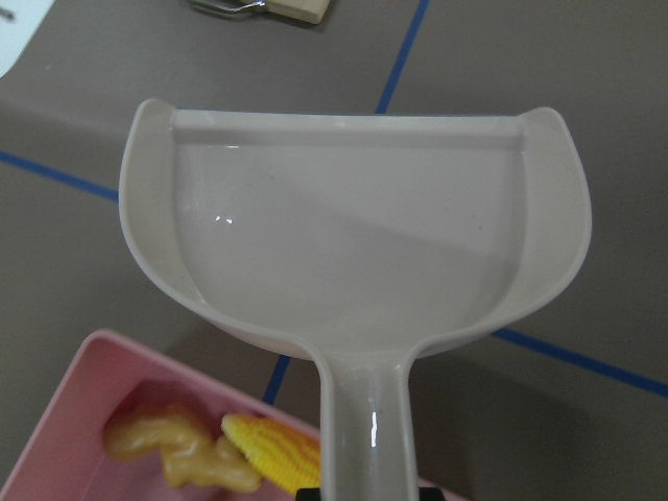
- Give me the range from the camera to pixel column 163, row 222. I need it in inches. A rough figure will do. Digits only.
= 9
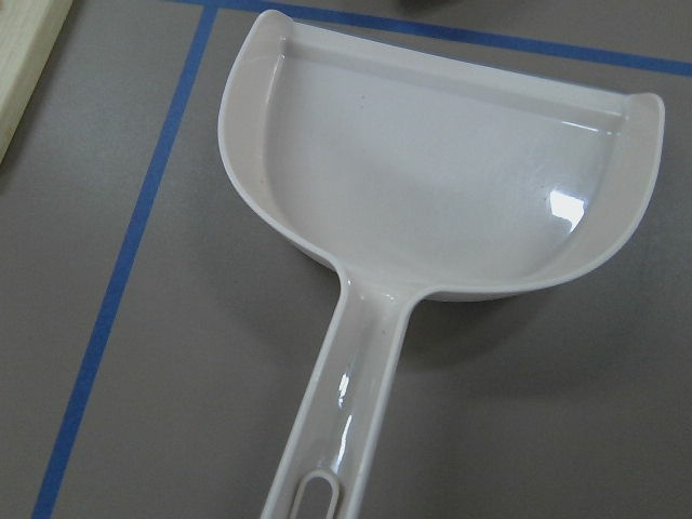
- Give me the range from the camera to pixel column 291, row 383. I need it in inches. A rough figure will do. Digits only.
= 10
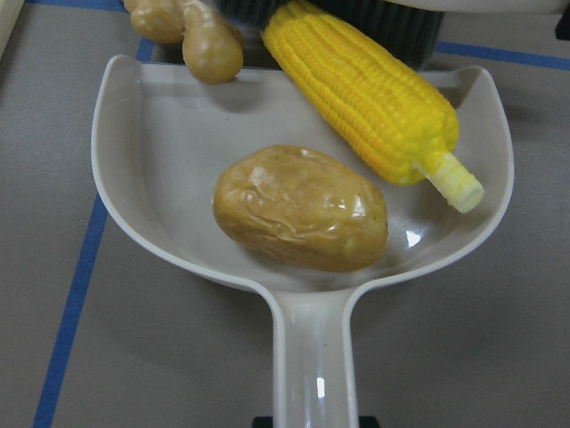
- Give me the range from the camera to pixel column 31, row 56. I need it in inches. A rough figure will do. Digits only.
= 11
